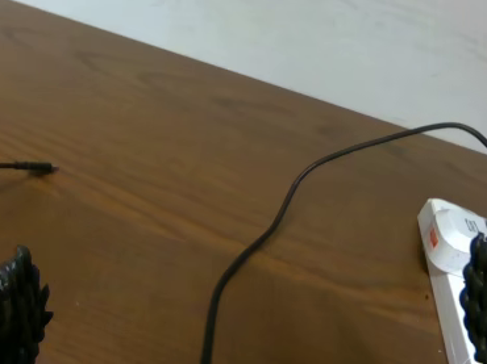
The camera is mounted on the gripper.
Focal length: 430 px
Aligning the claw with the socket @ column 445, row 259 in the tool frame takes 15.5 cm to the right and 15.4 cm down.
